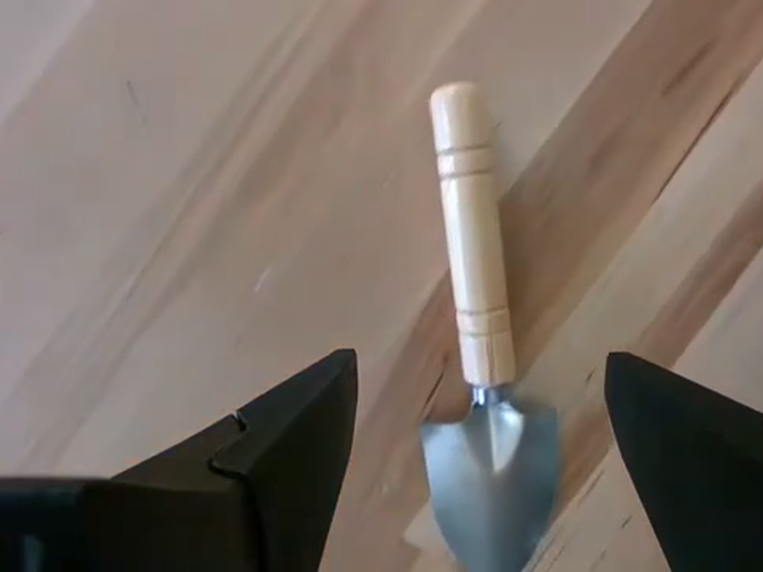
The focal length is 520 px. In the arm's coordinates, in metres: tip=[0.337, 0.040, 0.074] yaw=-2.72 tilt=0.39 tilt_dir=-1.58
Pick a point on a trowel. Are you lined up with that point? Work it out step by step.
Trowel: at (477, 318)
Where the gripper would land: (431, 347)
Error right in the image ~ 0.012 m
Error up in the image ~ 0.010 m
Image right, in the arm's axes = (cos(yaw), sin(yaw)) = (cos(-2.72), sin(-2.72)) = (-0.912, -0.409)
Image up, in the arm's axes = (-sin(yaw), cos(yaw)) = (0.409, -0.912)
Move = error right * image right + error up * image up = 0.012 * (-0.912, -0.409) + 0.010 * (0.409, -0.912) = (-0.007, -0.014) m
New position = tip + move = (0.337, 0.040) + (-0.007, -0.014) = (0.330, 0.026) m
Distance to move = sqrt((-0.007)**2 + (-0.014)**2) = 0.016 m
Lined up (within 0.02 m)? 0.016 < 0.02, so yes
